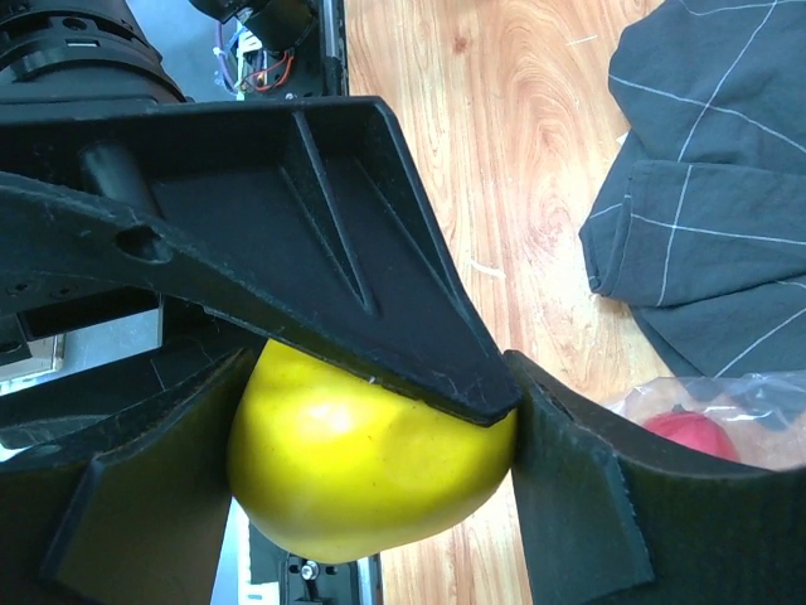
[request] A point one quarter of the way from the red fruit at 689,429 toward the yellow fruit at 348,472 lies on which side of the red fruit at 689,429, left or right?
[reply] Left.
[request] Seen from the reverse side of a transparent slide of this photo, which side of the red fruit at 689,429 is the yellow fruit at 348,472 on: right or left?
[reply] Right.
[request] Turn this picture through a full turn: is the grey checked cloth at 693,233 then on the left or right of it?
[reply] Right.
